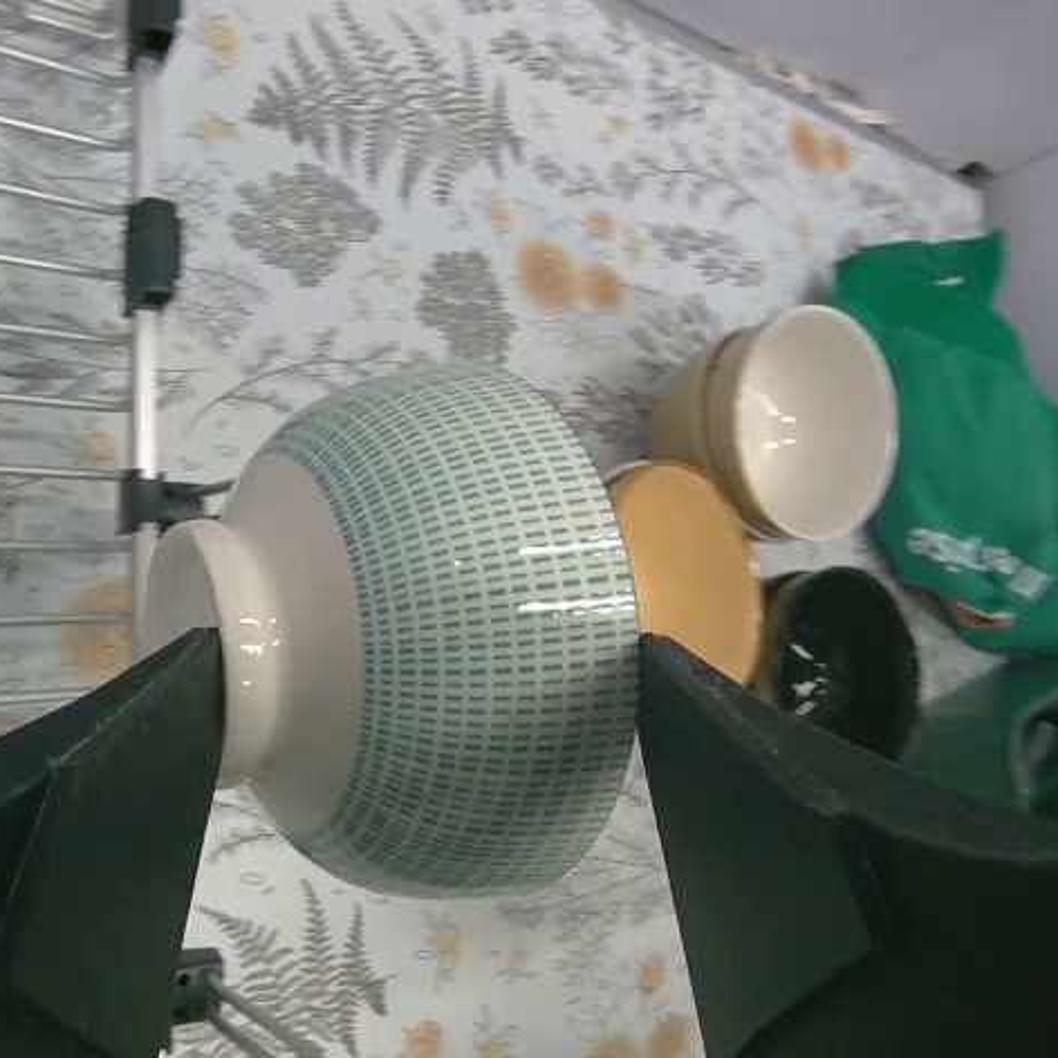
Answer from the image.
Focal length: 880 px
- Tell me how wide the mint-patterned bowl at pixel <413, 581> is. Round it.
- I'd estimate 0.07 m.
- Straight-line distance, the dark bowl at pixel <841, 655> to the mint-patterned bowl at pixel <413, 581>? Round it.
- I'd say 0.42 m.
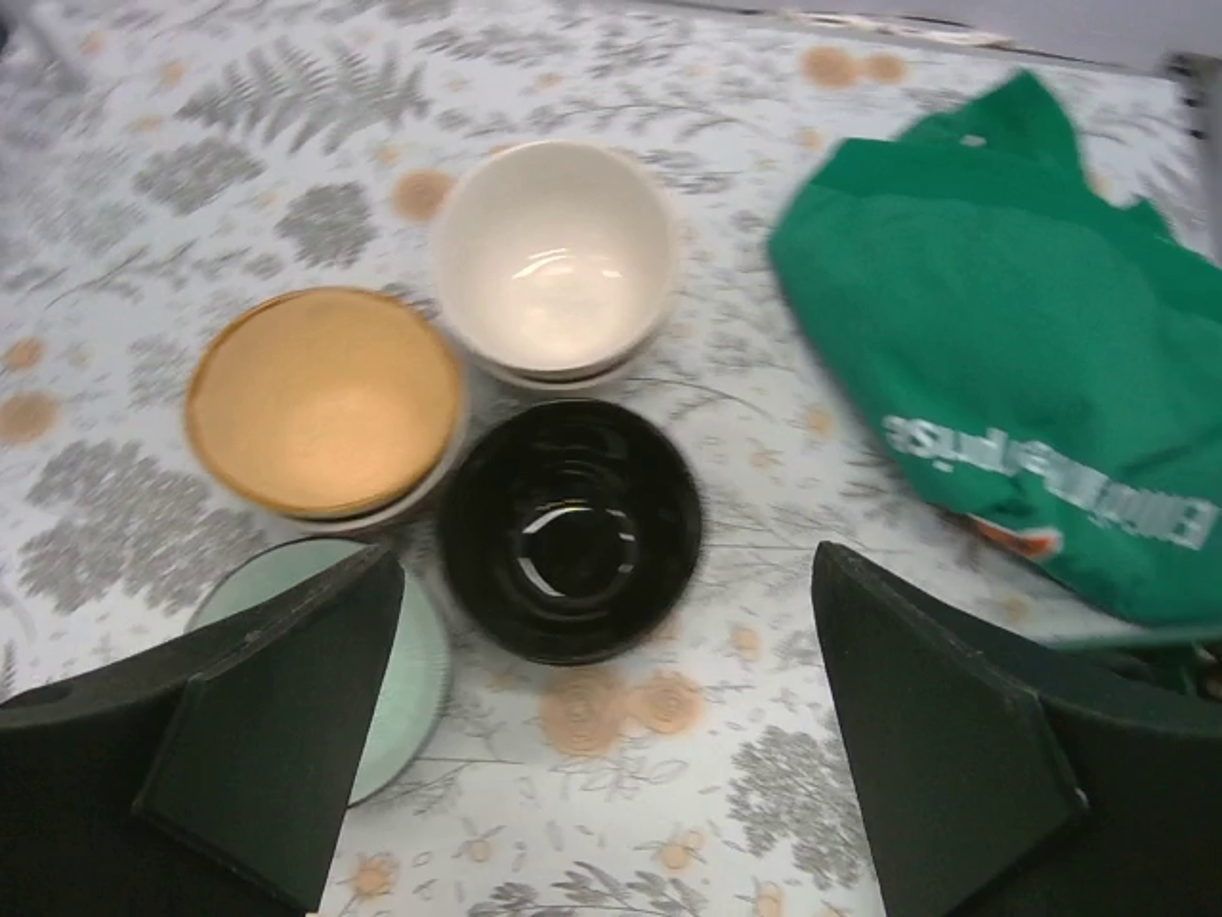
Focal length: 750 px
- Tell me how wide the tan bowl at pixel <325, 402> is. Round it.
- I'd estimate 0.11 m.
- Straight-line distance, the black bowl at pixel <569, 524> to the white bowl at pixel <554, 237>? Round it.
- I'd say 0.15 m.
